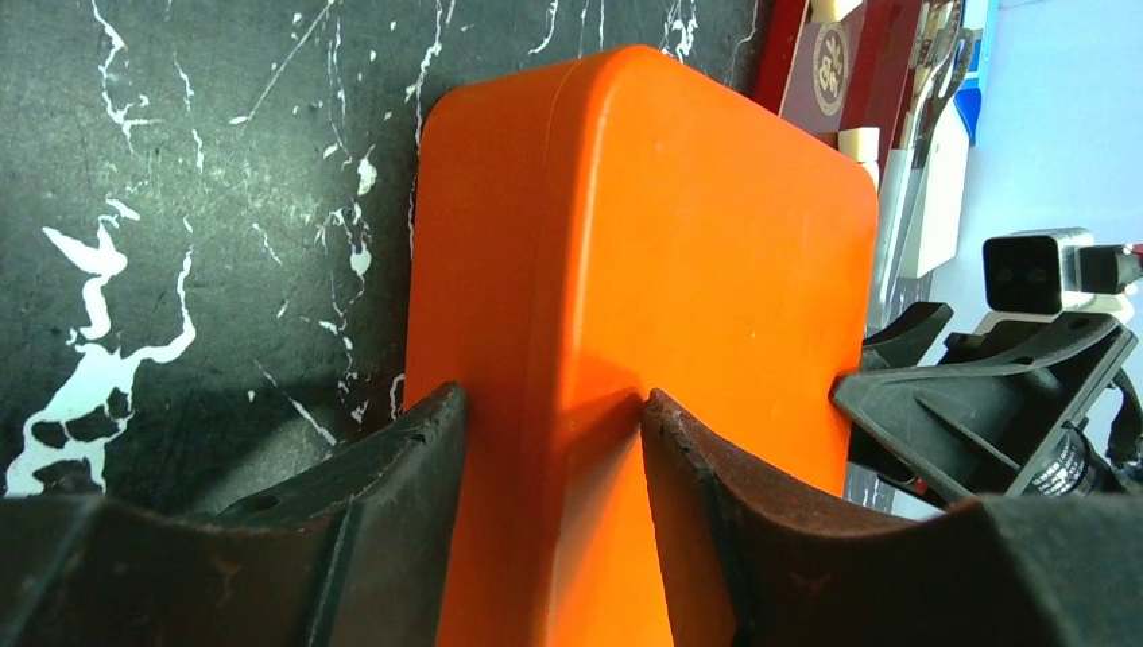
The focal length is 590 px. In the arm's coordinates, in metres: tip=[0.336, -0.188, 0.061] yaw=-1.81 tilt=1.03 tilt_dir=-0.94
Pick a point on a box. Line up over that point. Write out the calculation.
Box: pixel (647, 243)
Spot straight below the gripper: (551, 398)
Gap right in the picture ~ 0.012 m
Gap up in the picture ~ 0.039 m
Picture right, in the arm's axes = (cos(yaw), sin(yaw)) = (cos(-1.81), sin(-1.81)) = (-0.237, -0.972)
Picture up, in the arm's axes = (-sin(yaw), cos(yaw)) = (0.972, -0.237)
Move = gap right * picture right + gap up * picture up = 0.012 * (-0.237, -0.972) + 0.039 * (0.972, -0.237) = (0.035, -0.021) m
New position = tip + move = (0.336, -0.188) + (0.035, -0.021) = (0.371, -0.209) m
Distance to move = sqrt(0.035**2 + (-0.021)**2) = 0.041 m
Already lined up (within 0.02 m)? 0.041 >= 0.02, so no
